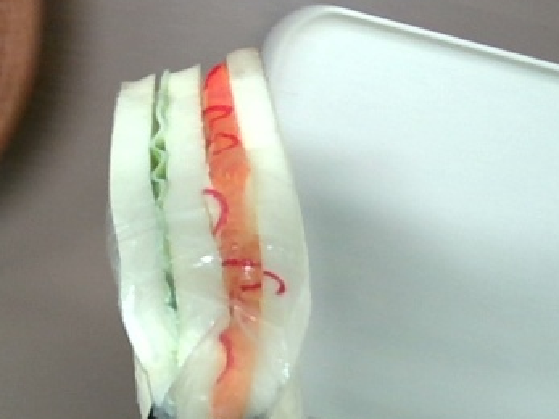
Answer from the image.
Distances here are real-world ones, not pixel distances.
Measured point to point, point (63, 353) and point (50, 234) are 8 cm apart.
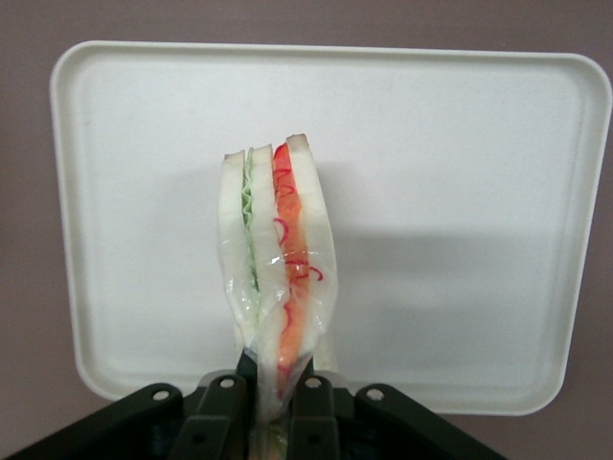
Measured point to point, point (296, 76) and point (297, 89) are 1 cm apart.
